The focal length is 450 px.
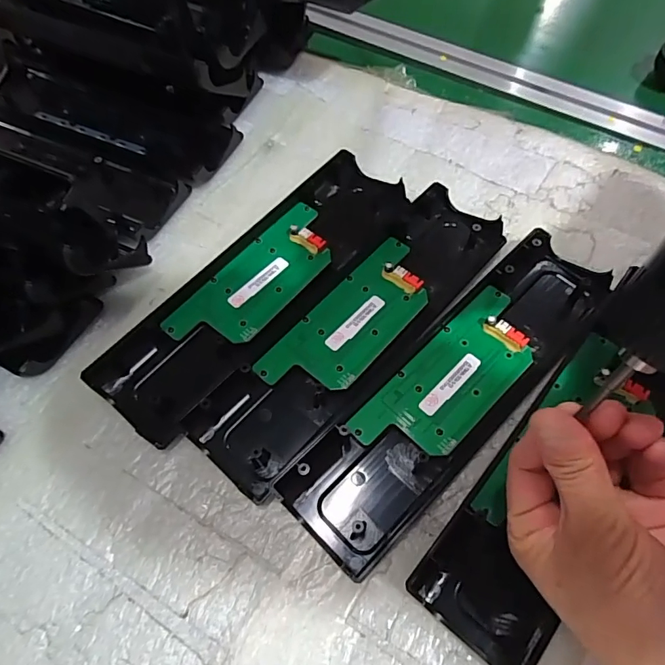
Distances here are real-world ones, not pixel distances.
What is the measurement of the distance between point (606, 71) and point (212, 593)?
100.8 cm

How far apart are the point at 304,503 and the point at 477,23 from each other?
3.649 feet

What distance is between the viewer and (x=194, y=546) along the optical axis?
23.9cm

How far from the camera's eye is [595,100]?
16.37 inches

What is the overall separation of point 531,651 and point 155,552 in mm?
198

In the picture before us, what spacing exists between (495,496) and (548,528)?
0.191ft

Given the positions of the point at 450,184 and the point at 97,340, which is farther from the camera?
the point at 450,184

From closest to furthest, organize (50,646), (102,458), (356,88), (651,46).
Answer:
(50,646), (102,458), (356,88), (651,46)

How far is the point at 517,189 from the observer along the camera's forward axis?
0.359 meters

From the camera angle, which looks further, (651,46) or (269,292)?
(651,46)

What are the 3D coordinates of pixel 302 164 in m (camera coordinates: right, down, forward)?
(-0.024, -0.136, 0.381)

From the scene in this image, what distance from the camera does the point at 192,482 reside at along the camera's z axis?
0.257 meters

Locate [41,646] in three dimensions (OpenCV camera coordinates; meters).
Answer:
(-0.147, 0.158, 0.219)

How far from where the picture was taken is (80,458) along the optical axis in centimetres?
26.8

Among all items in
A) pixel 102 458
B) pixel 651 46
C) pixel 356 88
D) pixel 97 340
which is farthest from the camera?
pixel 651 46

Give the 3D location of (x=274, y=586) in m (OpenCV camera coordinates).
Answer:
(-0.031, 0.135, 0.228)

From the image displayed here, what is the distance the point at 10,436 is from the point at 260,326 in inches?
6.53

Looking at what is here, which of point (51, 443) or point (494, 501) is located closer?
point (494, 501)

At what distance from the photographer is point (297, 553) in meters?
0.235

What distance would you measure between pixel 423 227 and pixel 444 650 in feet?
0.885

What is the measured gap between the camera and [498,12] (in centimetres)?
97.9

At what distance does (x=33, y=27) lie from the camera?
15.34 inches

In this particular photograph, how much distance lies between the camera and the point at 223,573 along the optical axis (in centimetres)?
23.3
